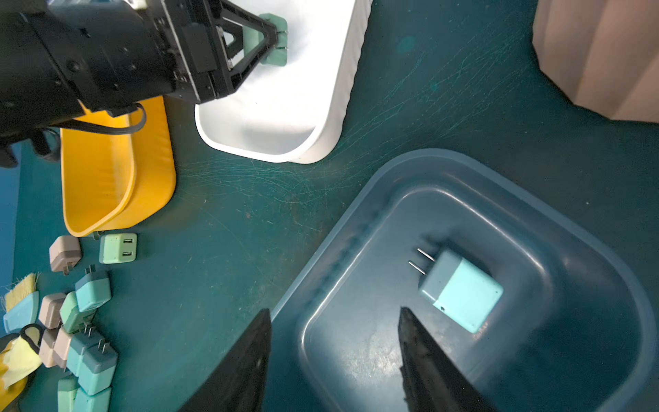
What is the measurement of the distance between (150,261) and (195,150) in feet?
0.56

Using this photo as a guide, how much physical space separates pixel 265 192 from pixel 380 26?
0.22 meters

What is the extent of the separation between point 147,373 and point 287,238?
0.931ft

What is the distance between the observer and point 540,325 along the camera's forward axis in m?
0.17

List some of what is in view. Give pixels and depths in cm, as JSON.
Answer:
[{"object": "blue bin", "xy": [357, 200], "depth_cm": 17.6}, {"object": "loose plugs", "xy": [93, 290], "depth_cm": 35.8}]

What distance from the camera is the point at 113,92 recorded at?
0.16 metres

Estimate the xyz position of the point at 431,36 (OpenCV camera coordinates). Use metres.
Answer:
(0.106, -0.153, 0.238)

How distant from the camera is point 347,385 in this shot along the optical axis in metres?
0.22

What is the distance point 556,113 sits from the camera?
0.627 ft

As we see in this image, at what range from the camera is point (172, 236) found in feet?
1.11

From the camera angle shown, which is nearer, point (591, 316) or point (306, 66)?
point (591, 316)

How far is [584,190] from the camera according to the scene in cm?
18.0

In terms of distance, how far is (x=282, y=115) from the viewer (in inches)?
11.57

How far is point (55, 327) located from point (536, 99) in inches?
29.01

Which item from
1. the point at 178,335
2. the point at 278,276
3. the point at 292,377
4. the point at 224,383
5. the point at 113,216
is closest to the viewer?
the point at 224,383

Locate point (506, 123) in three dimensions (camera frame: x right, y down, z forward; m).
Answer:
(0.157, -0.059, 0.204)

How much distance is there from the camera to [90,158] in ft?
1.28

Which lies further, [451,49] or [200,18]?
[451,49]
